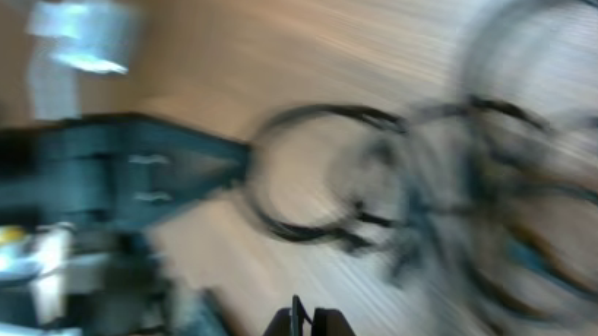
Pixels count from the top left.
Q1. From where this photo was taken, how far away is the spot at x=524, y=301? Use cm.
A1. 30.0cm

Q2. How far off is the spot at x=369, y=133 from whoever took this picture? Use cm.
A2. 42.7cm

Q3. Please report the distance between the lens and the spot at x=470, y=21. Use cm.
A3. 34.4cm

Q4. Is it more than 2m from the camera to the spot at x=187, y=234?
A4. no

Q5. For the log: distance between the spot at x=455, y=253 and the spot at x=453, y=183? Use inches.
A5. 2.0in

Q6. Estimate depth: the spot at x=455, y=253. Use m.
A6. 0.345m

